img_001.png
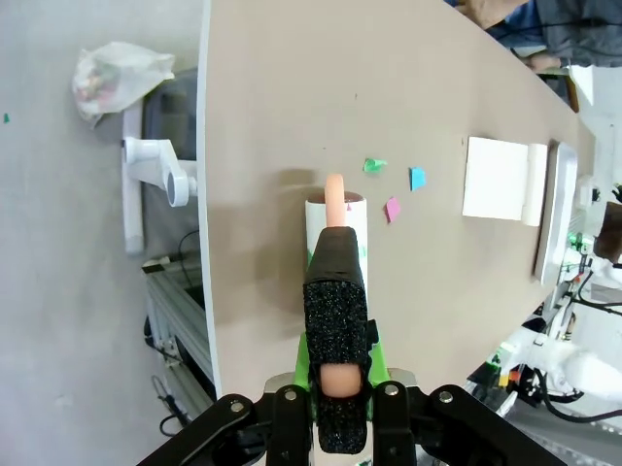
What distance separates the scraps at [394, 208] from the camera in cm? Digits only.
33.8
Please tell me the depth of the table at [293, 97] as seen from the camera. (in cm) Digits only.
24.3
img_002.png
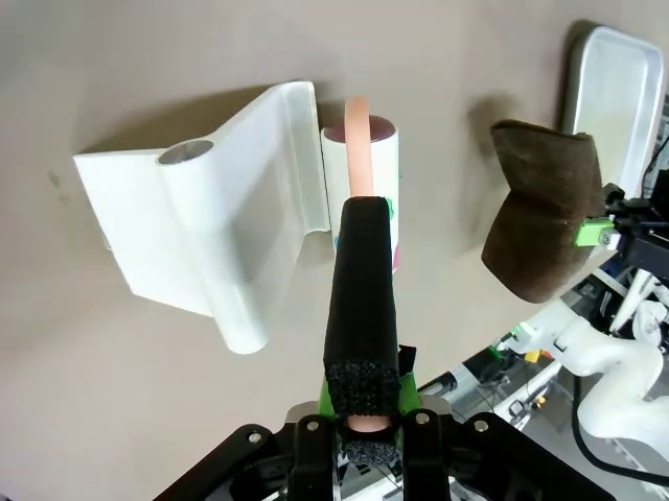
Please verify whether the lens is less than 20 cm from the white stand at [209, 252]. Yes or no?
yes
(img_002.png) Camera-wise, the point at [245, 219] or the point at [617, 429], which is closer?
point at [245, 219]
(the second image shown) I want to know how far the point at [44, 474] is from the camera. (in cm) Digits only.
27.7
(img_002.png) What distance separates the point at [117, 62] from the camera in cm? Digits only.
15.6
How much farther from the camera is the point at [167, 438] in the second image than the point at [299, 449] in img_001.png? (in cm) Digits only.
24.8
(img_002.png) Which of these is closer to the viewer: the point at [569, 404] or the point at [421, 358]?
point at [421, 358]
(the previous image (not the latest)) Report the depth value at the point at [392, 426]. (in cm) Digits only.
9.1
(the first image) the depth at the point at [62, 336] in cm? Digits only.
87.0
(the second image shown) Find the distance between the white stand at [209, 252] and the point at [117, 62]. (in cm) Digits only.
11.8
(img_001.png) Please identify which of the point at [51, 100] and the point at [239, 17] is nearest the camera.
point at [239, 17]
